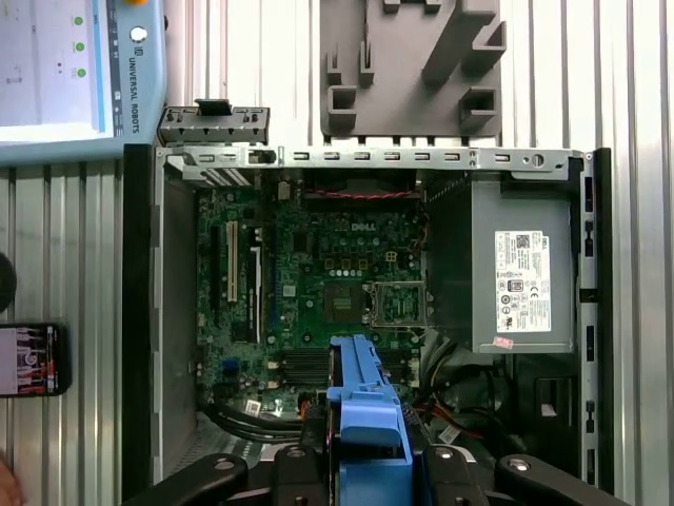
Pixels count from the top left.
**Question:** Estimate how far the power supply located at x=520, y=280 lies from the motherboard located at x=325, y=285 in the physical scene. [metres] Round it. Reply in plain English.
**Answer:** Looks like 0.21 m.

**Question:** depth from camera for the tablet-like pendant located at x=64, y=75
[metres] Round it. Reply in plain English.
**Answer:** That's 0.44 m.

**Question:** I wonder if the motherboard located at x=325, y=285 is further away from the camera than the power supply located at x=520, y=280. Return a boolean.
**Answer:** true

